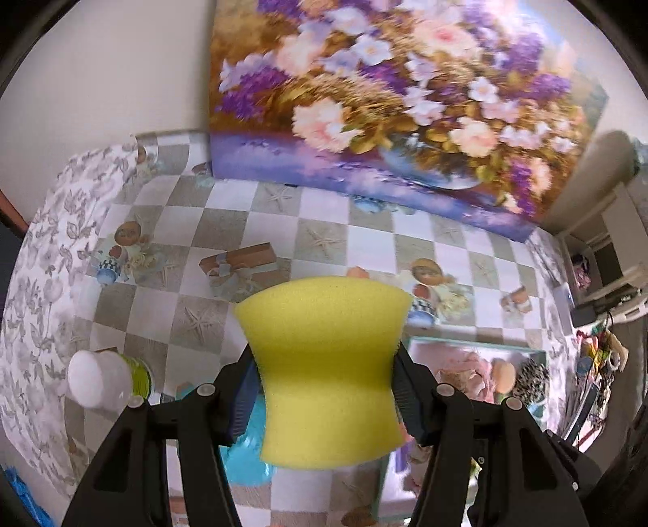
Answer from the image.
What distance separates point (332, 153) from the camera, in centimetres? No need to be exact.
Depth: 30 centimetres.
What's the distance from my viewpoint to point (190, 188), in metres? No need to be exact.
I'd estimate 0.32 metres.
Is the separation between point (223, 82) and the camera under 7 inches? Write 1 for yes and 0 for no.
0
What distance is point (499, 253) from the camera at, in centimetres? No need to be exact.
Its depth is about 37 centimetres.
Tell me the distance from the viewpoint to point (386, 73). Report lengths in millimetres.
About 206 millimetres.
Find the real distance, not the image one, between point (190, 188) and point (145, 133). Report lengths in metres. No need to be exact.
Looks like 0.15 metres.
